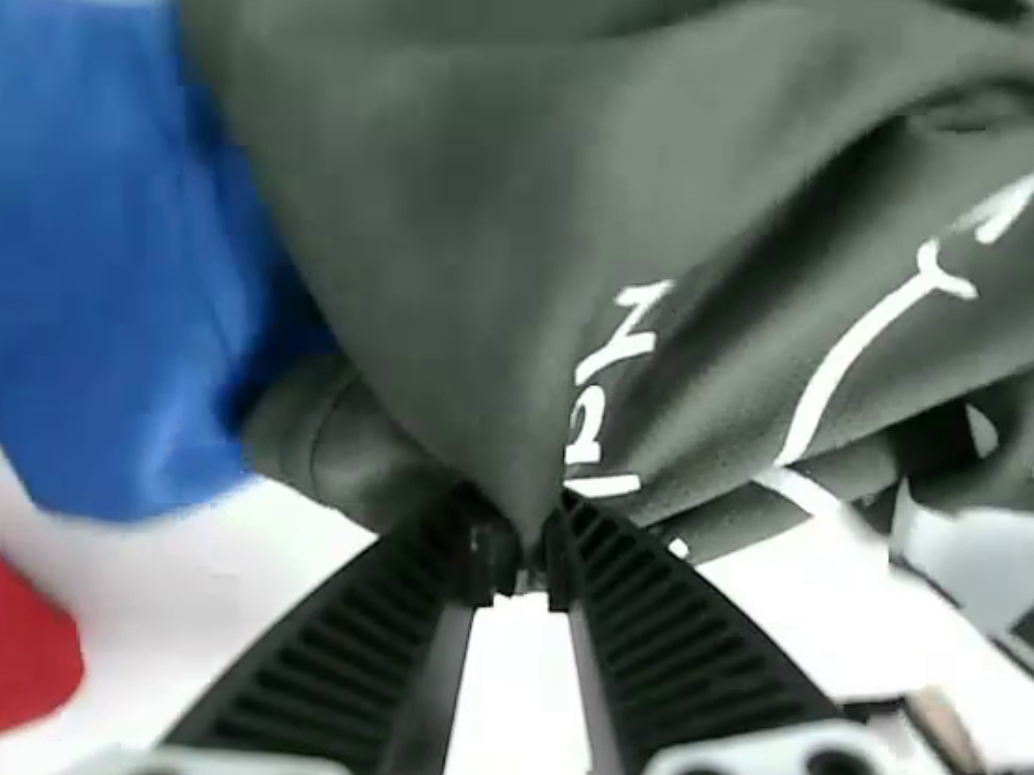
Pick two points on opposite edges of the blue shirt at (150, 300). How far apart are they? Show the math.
True size: about 8.1 cm
Edge pixels: (150, 0), (150, 516)
Size in the image = 516 - 0 = 516 px
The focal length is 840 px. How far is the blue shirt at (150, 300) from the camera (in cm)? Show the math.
Depth = focal length * true size / size in the image = 840 * 8.1 / 516 = 13.2 cm
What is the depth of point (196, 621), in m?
0.202
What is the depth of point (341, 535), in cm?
19.0
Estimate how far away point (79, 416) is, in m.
0.135
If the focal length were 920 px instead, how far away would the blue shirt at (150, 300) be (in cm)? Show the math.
Depth = focal length * true size / size in the image = 920 * 8.1 / 516 = 14.4 cm
